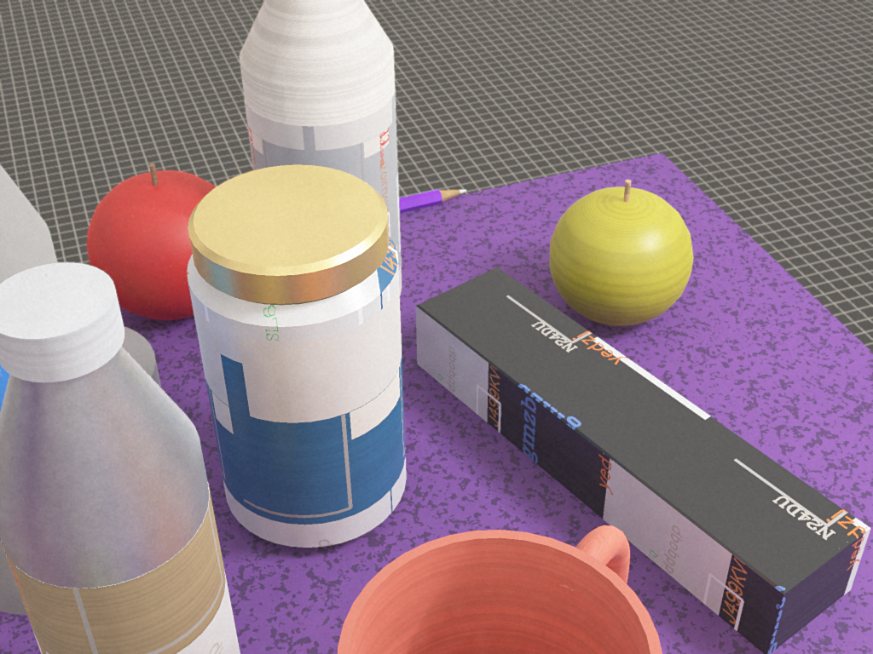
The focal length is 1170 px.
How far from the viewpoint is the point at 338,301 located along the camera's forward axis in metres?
0.376

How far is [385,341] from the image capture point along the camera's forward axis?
399 mm

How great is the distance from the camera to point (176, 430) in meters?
0.302

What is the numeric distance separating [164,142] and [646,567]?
5.782 ft

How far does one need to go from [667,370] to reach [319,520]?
18.2 cm

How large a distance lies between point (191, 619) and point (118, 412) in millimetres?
72

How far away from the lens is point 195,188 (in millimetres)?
530

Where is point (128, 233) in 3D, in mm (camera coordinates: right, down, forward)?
(-135, -41, 513)

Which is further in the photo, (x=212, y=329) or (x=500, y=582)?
(x=212, y=329)

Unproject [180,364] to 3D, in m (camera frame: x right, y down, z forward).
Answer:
(-0.116, 0.017, 0.531)

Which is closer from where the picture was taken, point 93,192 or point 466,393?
point 466,393

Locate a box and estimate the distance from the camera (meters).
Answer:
(644, 458), 0.431 meters

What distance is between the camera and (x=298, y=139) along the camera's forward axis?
48.8 cm

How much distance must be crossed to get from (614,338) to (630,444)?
11.2 centimetres

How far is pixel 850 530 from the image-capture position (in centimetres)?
40.3

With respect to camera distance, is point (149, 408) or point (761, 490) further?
point (761, 490)

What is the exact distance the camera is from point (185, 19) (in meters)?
2.469

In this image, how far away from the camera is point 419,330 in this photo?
51.4 cm
